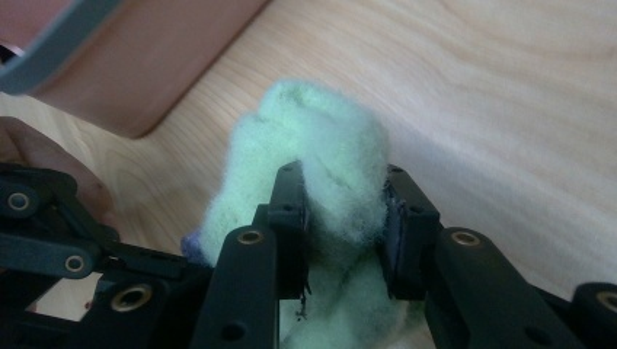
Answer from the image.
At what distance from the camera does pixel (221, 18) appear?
225 mm
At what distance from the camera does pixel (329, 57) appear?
202 mm
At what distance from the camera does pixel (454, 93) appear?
161 mm
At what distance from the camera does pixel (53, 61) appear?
170 mm
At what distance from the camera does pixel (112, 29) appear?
181 mm
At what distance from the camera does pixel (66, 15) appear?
163 mm
